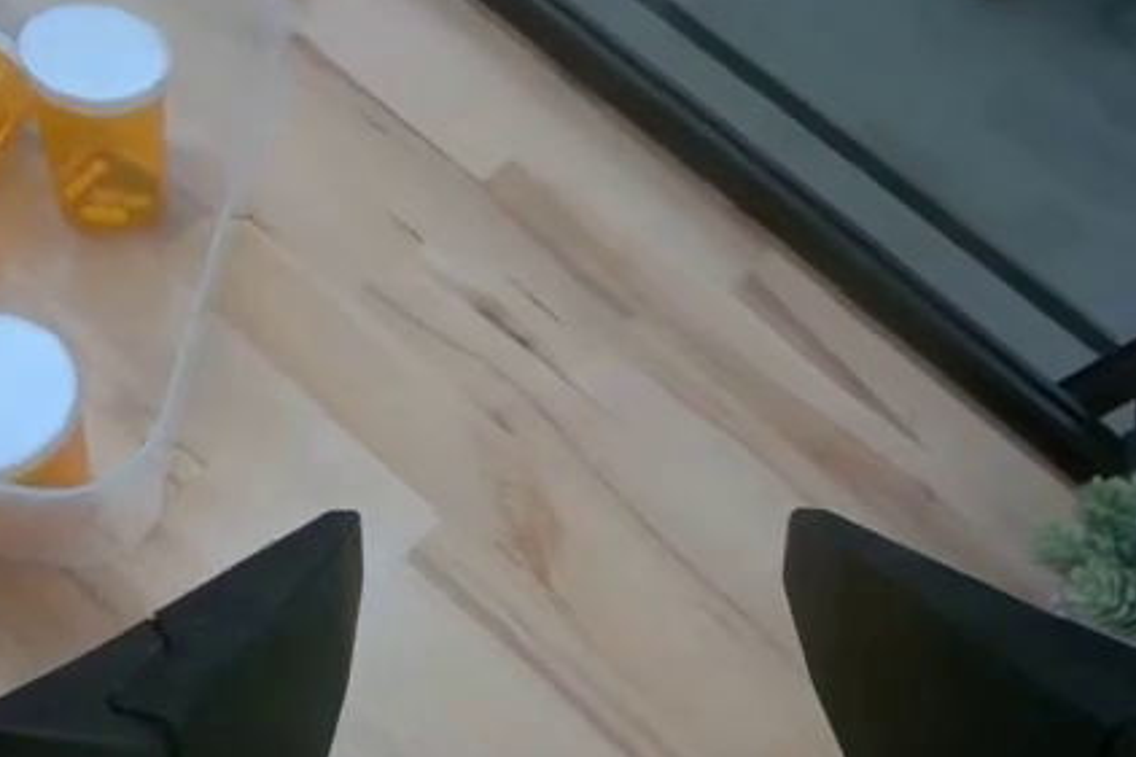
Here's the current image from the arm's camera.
how long is the pill bottle @ x=92, y=52
I need it in cm. Leave out the unit. 7.7
depth from camera for the pill bottle @ x=92, y=52
I need it in cm. Leave out the unit. 27.7
is the pill bottle @ x=92, y=52 thinner than 8 cm across
Answer yes or no. Yes.
